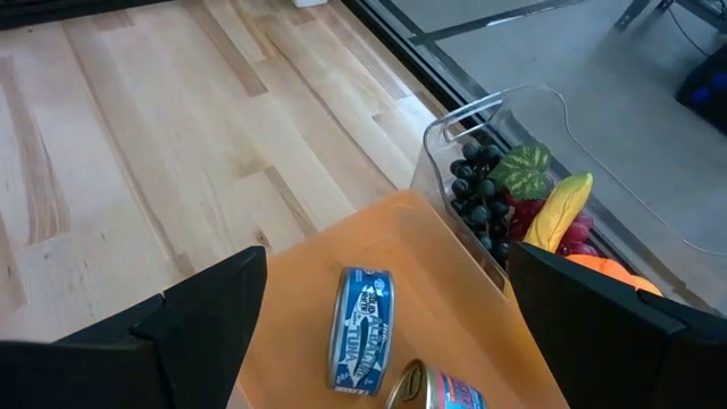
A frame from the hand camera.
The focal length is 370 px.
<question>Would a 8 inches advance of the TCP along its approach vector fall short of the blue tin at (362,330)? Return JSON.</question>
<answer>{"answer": false}</answer>
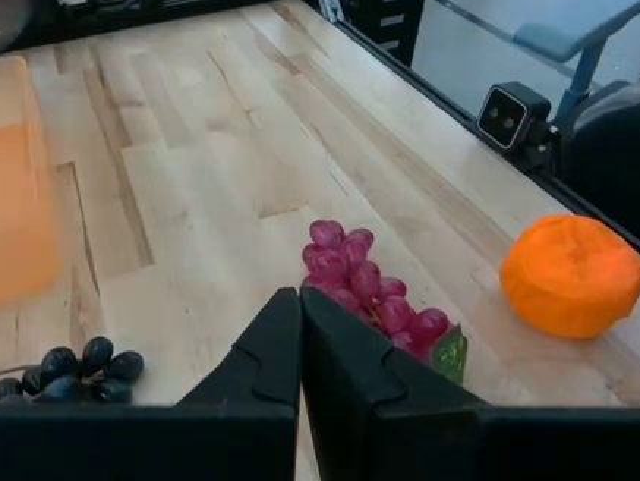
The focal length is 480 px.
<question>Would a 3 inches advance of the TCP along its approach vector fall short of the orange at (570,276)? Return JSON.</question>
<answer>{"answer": true}</answer>
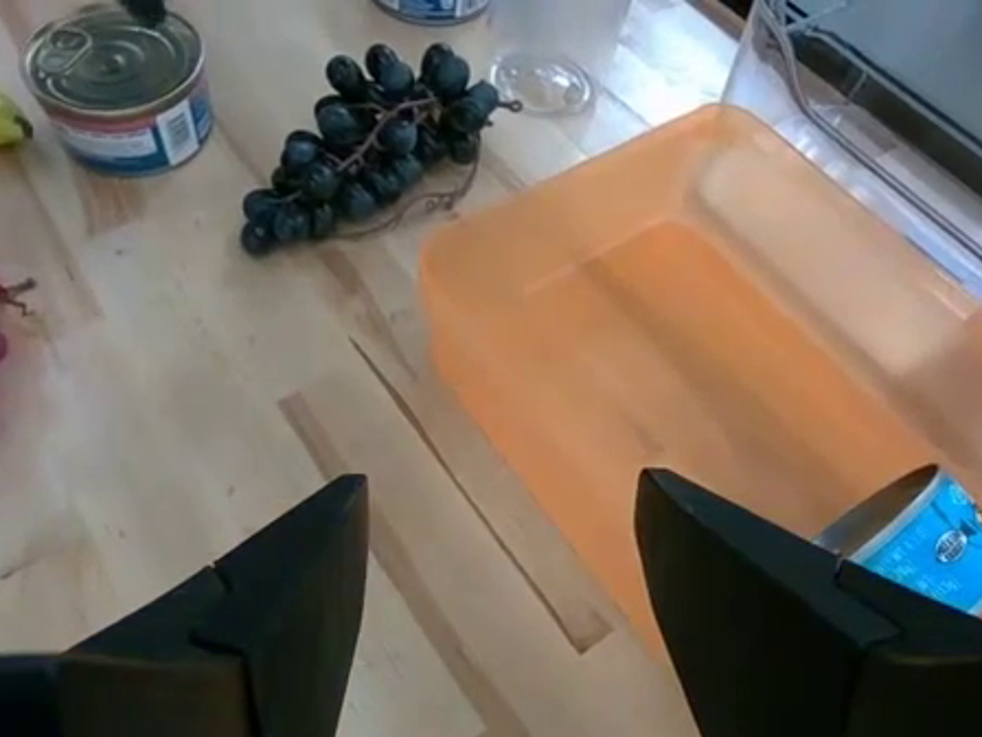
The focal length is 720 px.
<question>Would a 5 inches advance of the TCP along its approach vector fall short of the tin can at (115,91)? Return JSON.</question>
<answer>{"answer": true}</answer>
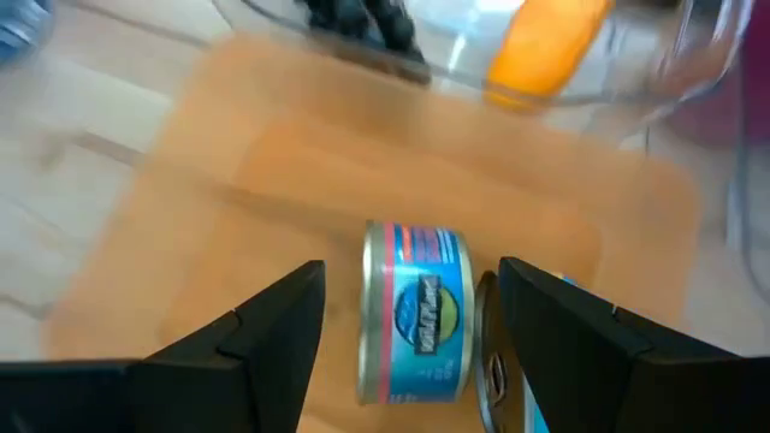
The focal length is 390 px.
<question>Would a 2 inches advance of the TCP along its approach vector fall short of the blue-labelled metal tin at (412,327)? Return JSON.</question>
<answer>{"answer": false}</answer>
